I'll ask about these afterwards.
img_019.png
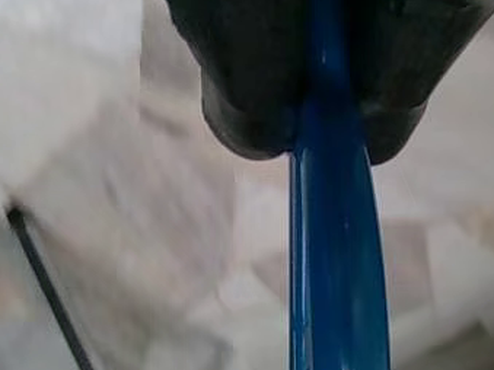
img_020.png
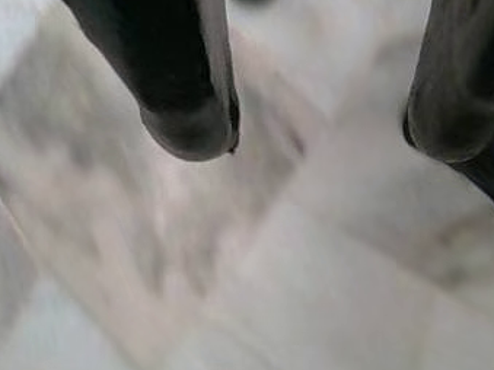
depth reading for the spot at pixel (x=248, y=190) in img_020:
64 centimeters.
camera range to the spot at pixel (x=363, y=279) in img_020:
67 centimeters.
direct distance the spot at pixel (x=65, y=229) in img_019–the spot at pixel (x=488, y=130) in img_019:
63 centimeters.
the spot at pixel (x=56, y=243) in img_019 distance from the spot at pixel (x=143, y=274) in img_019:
13 centimeters.
